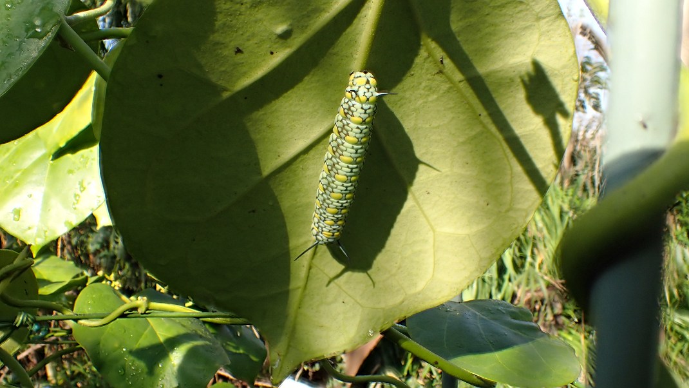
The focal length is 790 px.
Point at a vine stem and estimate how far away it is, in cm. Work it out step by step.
Location: (84, 49)
Edges: (60, 25), (109, 77)
Span in pixels = sqrt((109 - 60)^2 + (77 - 25)^2) = 71 px
Physical span ≈ 1.5 cm
Depth = focal length * physical span / span in pixels = 790 * 1.5 / 71 = 16.7 cm
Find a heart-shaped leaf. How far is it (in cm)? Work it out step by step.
Location: (57, 275)
Edges: (33, 271), (87, 280)
Span in pixels = sqrt((87 - 33)^2 + (280 - 271)^2) = 55 px
Physical span ≈ 2.2 cm
Depth = focal length * physical span / span in pixels = 790 * 2.2 / 55 = 31.6 cm
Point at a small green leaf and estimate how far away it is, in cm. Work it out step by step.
Location: (241, 350)
Edges: (225, 325), (257, 375)
Span in pixels = sqrt((257 - 225)^2 + (375 - 325)^2) = 59 px
Physical span ≈ 2.0 cm
Depth = focal length * physical span / span in pixels = 790 * 2.0 / 59 = 26.8 cm
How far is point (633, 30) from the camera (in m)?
0.104
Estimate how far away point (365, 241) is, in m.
0.169
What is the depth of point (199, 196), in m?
0.154
